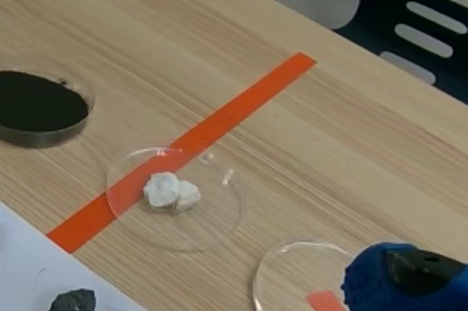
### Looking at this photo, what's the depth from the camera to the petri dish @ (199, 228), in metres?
0.399 metres.

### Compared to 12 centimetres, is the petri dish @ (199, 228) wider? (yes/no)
No.

